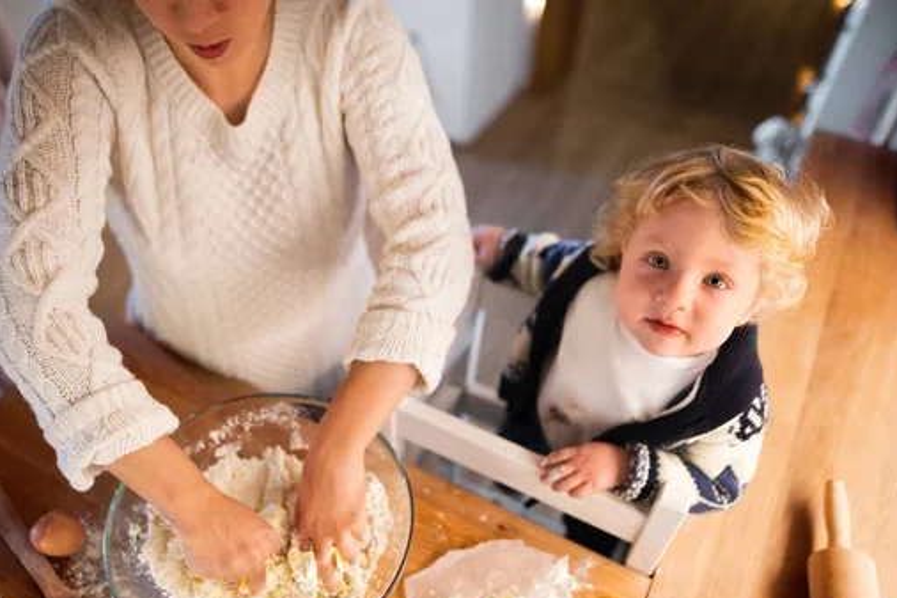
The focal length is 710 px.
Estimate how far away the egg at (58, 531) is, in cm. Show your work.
Edge pixels: (29, 534), (86, 534)
Physical span ≈ 6.3 cm
Span in pixels = 86 - 29 = 57 px
Depth = focal length * physical span / span in pixels = 710 * 6.3 / 57 = 78.5 cm
